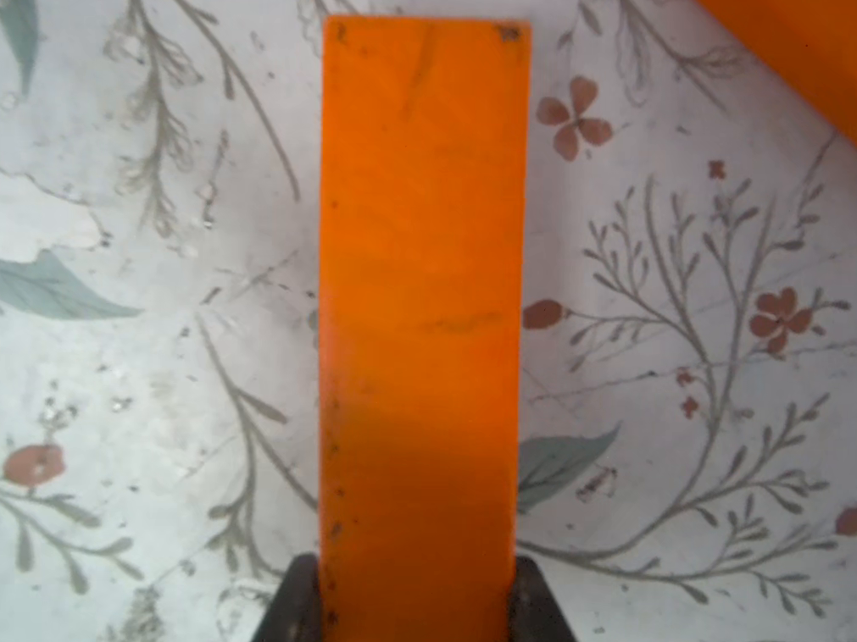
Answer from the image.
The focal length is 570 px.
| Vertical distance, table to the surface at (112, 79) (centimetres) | 0.0 |
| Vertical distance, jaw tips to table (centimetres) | 2.0 |
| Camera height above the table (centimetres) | 10.9 |
